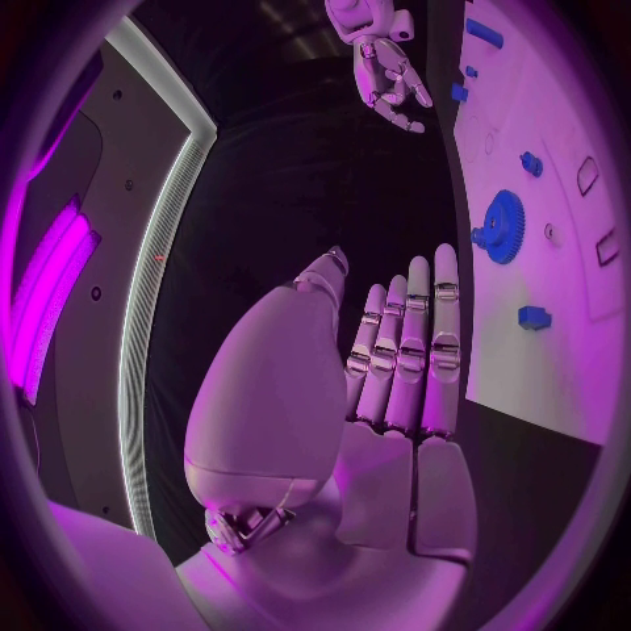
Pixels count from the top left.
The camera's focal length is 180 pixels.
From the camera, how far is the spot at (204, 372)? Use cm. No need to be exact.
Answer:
It's roughly 71 cm from the lens.
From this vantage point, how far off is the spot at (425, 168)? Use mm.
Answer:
The camera is 578 mm from the spot at (425, 168).
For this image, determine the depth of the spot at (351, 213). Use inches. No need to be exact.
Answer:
Depth: 25 in.
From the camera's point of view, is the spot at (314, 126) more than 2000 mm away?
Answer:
No
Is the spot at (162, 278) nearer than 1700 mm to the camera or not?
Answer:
Yes
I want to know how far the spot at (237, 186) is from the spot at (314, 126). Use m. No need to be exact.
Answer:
About 0.51 m, straight-line.
